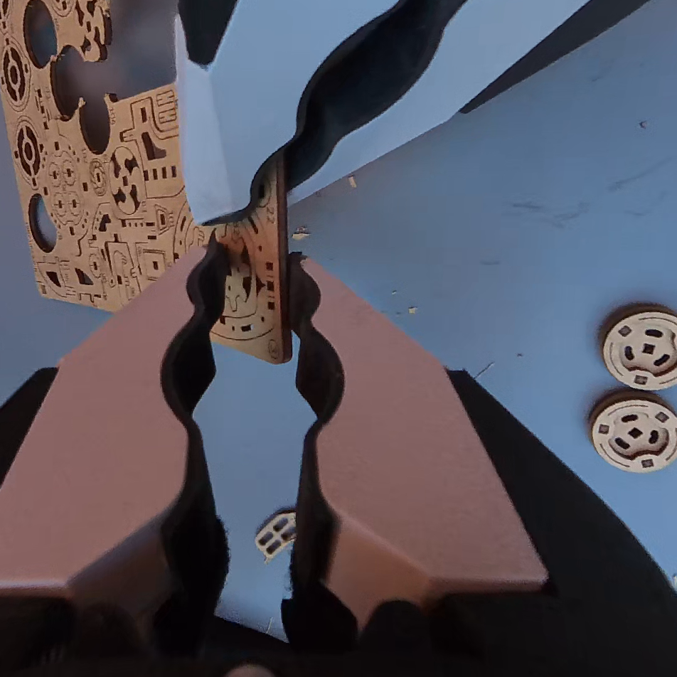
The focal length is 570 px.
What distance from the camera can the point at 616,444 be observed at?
21.2cm

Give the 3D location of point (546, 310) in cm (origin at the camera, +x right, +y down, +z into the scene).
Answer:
(7.0, -1.1, 20.9)

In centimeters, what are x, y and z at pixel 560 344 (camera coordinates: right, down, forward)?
(7.5, 0.1, 21.2)

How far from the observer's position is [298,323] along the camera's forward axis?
0.129 metres

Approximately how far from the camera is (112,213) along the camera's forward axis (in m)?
0.183

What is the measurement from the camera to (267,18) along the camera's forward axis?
0.268ft

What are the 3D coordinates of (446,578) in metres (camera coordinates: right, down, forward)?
(0.011, 0.026, 0.068)

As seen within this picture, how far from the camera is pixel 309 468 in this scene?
79mm

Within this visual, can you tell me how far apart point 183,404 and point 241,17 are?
0.211 ft

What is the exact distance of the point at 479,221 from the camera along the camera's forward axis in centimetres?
20.5

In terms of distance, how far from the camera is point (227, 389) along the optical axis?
24.9 cm

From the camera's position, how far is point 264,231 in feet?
0.434

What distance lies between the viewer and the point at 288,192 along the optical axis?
0.132 meters

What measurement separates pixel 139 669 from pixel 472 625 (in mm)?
34
